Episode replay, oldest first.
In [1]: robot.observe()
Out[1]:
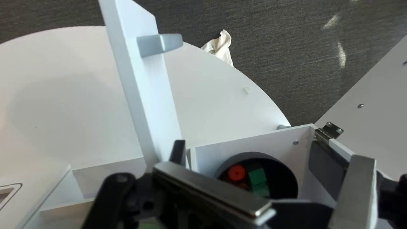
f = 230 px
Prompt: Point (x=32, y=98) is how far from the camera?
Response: Approximately 476 millimeters.

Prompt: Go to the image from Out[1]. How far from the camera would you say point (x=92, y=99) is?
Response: Approximately 485 millimeters.

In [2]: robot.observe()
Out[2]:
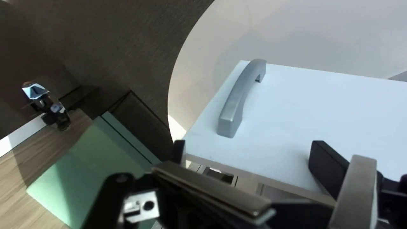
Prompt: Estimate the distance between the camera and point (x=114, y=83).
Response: Approximately 1897 millimeters.

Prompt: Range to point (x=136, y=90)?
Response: Approximately 1841 millimeters.

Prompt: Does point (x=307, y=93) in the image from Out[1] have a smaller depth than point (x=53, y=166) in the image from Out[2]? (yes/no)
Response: Yes.

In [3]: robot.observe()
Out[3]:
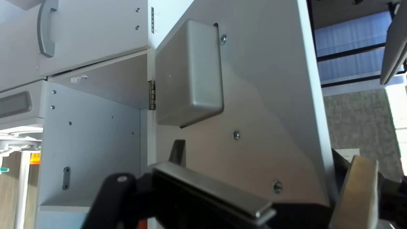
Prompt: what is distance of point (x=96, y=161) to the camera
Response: Approximately 522 millimeters.

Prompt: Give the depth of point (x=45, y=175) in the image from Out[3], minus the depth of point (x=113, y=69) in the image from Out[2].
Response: -1382 millimeters.

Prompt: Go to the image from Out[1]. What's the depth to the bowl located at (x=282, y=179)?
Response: Approximately 459 millimeters.

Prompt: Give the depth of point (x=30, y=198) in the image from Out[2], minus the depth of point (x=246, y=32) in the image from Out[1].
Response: 765 millimeters.

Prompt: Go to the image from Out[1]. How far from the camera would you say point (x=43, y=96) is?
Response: Approximately 476 millimeters.

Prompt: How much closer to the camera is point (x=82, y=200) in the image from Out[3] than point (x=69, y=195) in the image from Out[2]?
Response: 1472 millimeters.

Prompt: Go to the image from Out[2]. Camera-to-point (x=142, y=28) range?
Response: Approximately 1471 millimeters.

